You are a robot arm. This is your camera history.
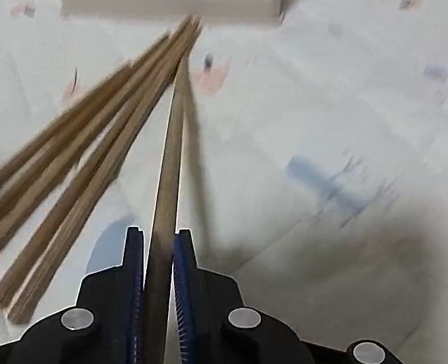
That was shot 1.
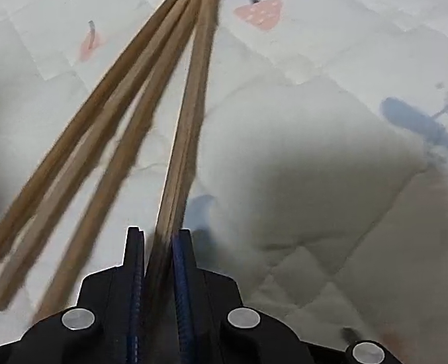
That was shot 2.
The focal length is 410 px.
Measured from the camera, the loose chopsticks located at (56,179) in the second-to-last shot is 20.5cm away.
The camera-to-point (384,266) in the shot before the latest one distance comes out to 17.9cm.
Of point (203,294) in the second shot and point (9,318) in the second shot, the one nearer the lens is point (203,294) in the second shot.
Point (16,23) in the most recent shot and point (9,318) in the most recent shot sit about 18.2cm from each other.
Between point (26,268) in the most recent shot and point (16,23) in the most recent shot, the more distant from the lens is point (16,23) in the most recent shot.
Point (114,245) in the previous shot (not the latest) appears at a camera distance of 18.3cm.
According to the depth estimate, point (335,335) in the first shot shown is 16.0cm from the camera.
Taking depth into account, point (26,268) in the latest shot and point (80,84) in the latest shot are 9.2cm apart.
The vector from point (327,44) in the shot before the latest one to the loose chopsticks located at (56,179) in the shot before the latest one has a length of 21.3cm.
